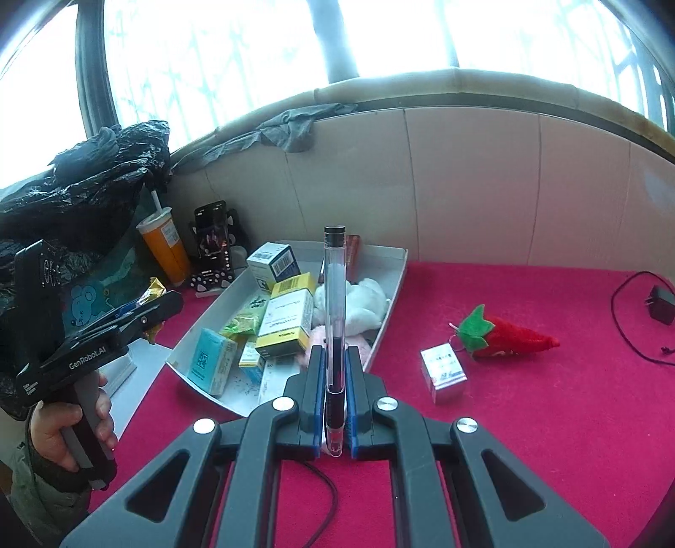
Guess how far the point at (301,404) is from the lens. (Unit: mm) 82 mm.
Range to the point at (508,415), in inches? 7.6 in.
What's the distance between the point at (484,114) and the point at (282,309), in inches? 14.5 in.
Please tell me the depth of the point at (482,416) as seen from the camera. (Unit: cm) 20.3 cm.
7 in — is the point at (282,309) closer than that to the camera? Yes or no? No.
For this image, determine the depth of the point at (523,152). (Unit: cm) 25.3 cm.
